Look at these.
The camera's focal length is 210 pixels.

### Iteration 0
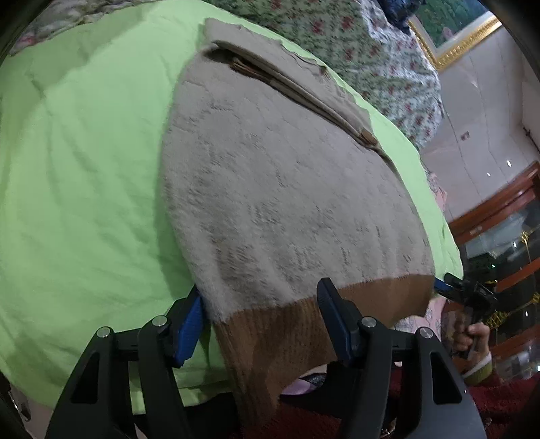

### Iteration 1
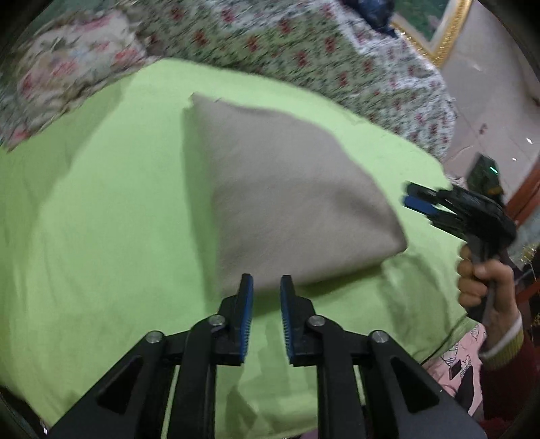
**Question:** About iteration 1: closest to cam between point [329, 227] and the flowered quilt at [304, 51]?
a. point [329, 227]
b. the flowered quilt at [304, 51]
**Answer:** a.

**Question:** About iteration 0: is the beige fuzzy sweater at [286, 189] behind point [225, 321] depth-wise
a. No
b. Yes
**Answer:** b.

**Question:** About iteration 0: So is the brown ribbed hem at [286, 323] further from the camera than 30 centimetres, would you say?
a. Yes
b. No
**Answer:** b.

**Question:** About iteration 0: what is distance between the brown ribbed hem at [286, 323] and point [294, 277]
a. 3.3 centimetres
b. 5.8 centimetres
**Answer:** a.

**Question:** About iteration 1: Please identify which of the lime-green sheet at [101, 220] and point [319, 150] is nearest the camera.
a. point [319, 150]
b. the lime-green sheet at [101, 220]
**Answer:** b.

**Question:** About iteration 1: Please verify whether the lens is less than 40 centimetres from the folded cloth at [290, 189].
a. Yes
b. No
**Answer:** a.

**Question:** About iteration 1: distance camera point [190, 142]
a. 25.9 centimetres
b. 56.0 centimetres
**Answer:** a.

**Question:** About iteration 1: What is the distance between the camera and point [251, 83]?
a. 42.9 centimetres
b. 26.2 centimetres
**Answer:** a.

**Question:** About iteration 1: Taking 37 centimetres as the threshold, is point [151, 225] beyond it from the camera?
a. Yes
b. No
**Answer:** b.

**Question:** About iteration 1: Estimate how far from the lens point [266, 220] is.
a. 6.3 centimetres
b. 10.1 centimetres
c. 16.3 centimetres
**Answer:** c.

